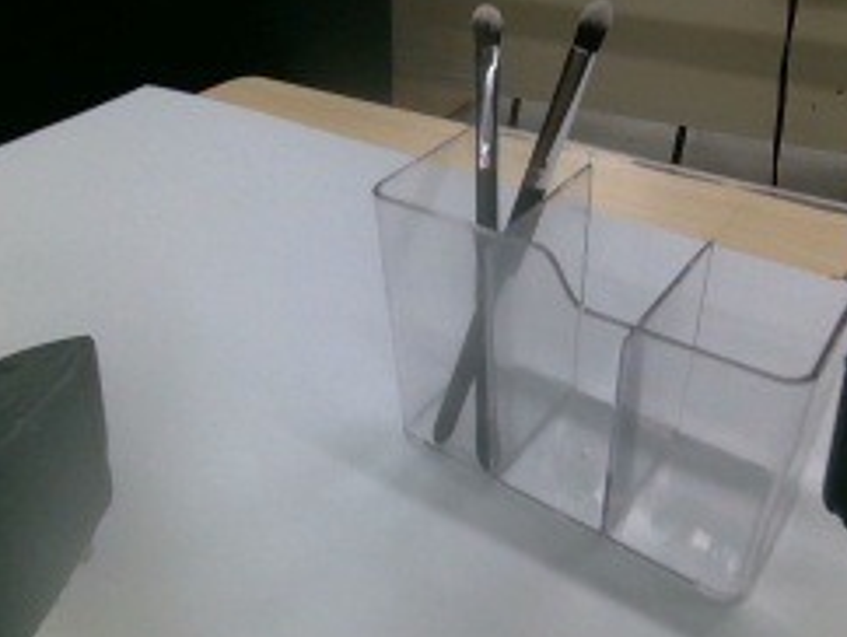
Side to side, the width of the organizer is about 125 millimetres.
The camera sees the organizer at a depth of 193 millimetres.
